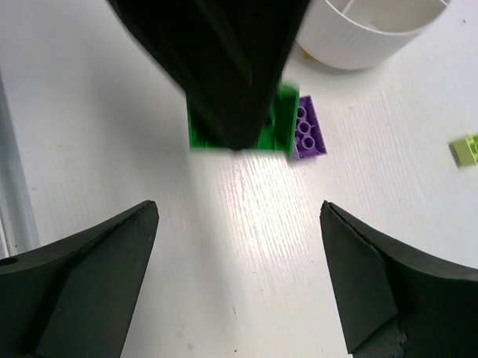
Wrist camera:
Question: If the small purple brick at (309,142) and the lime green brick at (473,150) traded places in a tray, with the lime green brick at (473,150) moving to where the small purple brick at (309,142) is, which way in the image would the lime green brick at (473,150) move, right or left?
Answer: left

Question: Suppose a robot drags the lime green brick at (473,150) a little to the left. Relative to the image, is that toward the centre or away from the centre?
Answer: toward the centre

